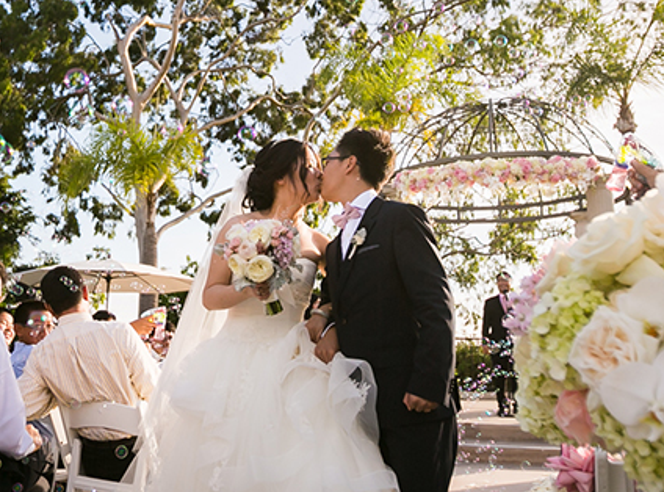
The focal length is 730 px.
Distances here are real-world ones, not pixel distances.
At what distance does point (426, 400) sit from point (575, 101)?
36.4 feet

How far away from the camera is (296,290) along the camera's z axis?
10.6 feet

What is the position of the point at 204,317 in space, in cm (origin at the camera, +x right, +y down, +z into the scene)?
(-64, 36, 361)

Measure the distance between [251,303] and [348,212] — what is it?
60cm

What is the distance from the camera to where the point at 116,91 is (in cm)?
1624

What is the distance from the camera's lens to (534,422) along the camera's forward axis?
5.42ft

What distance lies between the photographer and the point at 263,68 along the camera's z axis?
17165 millimetres

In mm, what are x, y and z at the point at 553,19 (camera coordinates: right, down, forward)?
(4550, -4673, 15786)

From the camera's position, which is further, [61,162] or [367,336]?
[61,162]

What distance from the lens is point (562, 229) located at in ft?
29.7

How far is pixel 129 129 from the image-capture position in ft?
40.9

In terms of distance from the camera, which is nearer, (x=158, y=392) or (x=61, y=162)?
(x=158, y=392)

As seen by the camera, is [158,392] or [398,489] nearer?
[398,489]

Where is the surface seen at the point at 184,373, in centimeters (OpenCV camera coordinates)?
(-65, 55, 312)

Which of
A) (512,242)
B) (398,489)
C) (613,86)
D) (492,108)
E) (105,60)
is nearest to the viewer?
(398,489)

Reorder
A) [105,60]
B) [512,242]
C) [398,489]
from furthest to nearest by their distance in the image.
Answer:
[105,60], [512,242], [398,489]

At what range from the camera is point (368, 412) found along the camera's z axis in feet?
9.18

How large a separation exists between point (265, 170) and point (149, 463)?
4.62 feet

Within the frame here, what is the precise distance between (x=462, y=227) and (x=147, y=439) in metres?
7.08

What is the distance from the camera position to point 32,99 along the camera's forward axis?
50.1 ft

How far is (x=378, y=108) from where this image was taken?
1318 centimetres

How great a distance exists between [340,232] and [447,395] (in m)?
0.80

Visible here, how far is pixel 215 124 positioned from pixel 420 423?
14.3 meters
